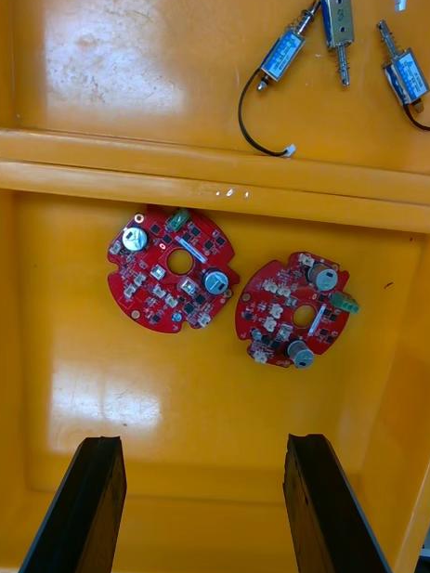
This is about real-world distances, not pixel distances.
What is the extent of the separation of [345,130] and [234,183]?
0.108 meters

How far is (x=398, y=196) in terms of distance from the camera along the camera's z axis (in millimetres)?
199

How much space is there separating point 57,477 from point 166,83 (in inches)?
13.35

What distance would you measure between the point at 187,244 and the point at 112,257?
0.053 metres

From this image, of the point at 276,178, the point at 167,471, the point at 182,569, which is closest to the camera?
the point at 276,178

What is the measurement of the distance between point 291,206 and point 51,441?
0.281 m

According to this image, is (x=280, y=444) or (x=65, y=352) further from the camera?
(x=280, y=444)

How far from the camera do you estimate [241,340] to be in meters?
0.277

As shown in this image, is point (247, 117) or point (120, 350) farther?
point (120, 350)

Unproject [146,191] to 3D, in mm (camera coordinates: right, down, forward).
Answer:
(-37, -50, 192)

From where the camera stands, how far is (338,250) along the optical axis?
0.272 metres

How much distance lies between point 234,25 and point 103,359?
256mm

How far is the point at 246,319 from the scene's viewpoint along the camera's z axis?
27.1cm

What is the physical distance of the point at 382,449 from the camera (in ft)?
1.014

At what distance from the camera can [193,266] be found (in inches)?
10.53

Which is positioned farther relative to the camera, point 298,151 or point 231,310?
point 231,310

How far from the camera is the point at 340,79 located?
237 mm

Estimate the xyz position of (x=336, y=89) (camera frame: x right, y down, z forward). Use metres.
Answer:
(0.081, -0.131, 0.239)

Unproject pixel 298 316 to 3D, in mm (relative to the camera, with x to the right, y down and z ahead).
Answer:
(64, 23, 282)

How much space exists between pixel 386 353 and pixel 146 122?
25.6cm

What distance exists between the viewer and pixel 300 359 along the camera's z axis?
10.75 inches

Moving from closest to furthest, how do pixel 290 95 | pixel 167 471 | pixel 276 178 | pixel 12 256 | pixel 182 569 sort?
pixel 276 178 < pixel 290 95 < pixel 12 256 < pixel 182 569 < pixel 167 471

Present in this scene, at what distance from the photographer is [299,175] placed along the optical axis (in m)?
0.193
